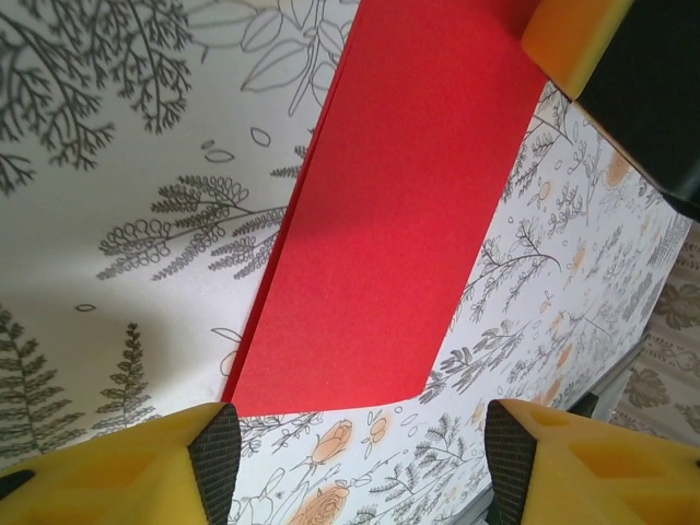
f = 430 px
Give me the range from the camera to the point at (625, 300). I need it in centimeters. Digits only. 41.5
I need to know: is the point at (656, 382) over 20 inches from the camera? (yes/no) yes
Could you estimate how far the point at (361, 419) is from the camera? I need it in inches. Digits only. 6.5
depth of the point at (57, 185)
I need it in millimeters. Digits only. 71
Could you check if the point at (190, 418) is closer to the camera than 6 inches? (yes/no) yes
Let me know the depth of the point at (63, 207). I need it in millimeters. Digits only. 73
